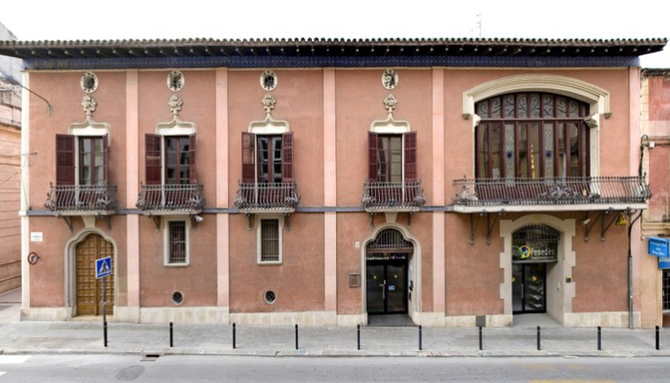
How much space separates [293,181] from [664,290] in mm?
14571

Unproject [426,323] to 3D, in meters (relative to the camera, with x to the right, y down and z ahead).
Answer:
(3.32, 4.78, 13.25)

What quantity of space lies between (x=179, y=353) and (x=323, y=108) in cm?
918

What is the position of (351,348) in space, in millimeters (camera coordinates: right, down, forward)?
(511, 4777, 11141)

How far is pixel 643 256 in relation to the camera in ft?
44.2

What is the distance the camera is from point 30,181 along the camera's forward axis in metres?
13.2

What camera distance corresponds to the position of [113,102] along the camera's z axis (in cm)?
1338

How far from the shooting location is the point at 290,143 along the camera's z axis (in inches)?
515

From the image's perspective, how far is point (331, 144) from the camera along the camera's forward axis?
13.2 metres

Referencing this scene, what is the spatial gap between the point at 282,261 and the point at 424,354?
18.5ft

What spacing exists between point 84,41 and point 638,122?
65.8 ft

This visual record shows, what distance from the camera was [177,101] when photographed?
13.3 m

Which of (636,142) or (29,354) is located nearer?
(29,354)

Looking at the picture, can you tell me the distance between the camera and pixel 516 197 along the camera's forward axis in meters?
13.4

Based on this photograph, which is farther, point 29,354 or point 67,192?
point 67,192

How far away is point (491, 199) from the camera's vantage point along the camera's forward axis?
12984mm

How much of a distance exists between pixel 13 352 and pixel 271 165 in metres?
9.45

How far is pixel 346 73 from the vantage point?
13.4m

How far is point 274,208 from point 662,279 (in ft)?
48.3

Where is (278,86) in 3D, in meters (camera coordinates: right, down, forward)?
(-2.09, -3.85, 13.41)

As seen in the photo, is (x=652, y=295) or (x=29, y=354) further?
(x=652, y=295)
